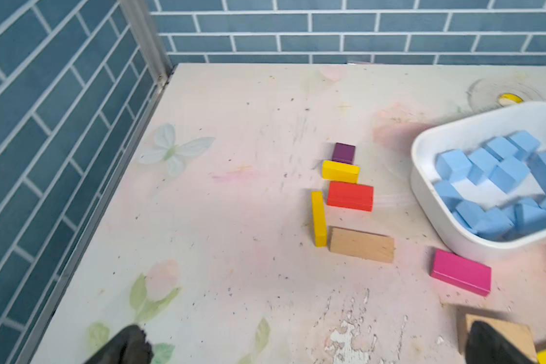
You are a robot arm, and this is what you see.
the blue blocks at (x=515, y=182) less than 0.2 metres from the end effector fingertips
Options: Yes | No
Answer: No
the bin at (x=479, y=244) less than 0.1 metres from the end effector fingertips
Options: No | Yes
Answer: No
